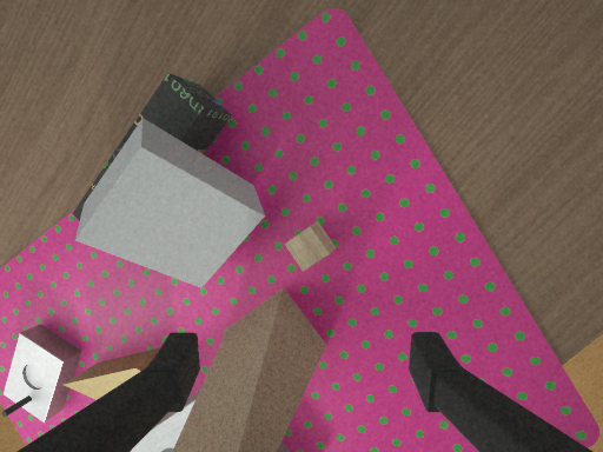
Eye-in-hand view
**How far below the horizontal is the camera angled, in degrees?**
72 deg

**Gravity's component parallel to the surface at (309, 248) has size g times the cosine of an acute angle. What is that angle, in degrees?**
90 deg

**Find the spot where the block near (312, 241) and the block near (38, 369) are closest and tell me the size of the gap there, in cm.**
25.1 centimeters

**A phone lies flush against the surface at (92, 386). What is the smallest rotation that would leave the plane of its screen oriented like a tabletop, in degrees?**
40 deg

